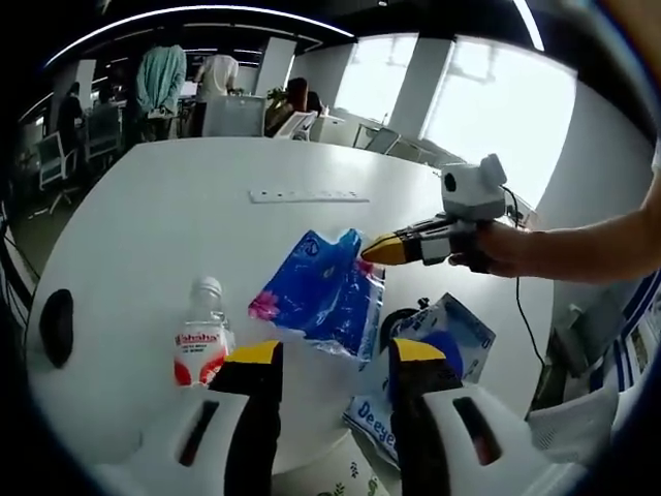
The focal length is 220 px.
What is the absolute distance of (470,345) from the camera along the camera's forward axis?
8.55 inches

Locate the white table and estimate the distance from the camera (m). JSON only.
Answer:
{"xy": [154, 227], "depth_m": 0.258}

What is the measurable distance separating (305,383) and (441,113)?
306.8 centimetres

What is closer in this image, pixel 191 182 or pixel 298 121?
pixel 191 182

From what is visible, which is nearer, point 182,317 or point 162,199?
point 182,317

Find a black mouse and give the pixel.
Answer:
(56, 326)

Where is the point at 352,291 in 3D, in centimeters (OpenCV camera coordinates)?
(1.5, 4.3, 20.4)

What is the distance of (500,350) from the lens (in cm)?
24.9

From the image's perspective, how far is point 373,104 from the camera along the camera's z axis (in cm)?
310.4

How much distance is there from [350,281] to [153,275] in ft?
0.797

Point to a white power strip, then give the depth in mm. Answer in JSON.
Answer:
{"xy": [307, 195], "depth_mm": 470}

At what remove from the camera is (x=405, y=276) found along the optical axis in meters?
0.340

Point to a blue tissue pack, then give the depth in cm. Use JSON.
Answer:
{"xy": [322, 288], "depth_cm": 19.6}

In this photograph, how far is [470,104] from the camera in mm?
1825

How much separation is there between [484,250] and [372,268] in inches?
5.37

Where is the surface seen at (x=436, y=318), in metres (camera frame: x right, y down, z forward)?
(0.122, 0.088, 0.237)

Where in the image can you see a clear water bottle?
(201, 337)

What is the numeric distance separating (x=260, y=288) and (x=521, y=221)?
5.734 ft

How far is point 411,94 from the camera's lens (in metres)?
2.394

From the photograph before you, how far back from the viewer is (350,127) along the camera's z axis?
10.312ft

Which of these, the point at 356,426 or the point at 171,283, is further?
the point at 171,283

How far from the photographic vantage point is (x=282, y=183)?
493mm
